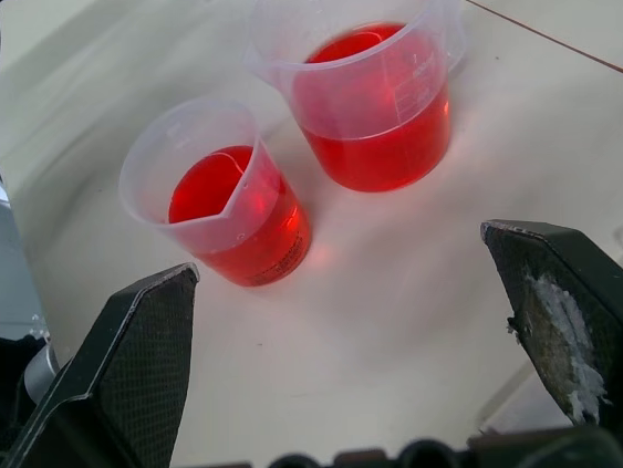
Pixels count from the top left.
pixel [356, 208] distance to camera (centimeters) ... 24.9
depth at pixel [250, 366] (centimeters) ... 21.9
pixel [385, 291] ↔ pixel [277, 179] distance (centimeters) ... 7.8
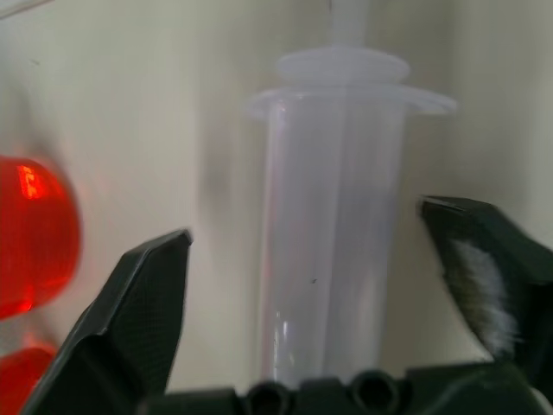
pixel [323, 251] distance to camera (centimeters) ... 9.0
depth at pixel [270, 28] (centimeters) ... 11.3
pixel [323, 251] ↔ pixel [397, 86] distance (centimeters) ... 4.6
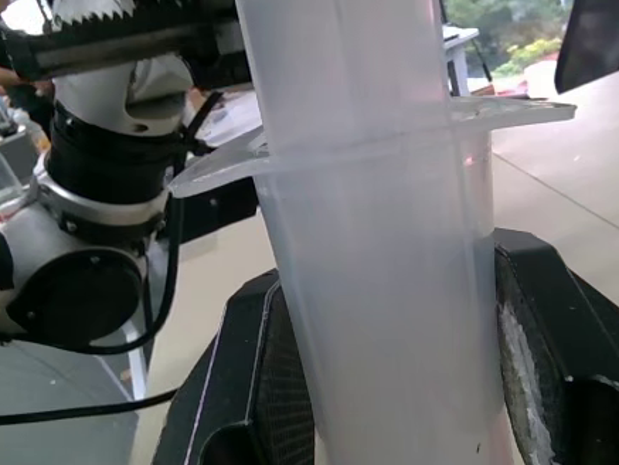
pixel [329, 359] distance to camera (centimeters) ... 8.1
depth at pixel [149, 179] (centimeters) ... 28.3
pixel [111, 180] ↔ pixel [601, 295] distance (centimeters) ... 24.8
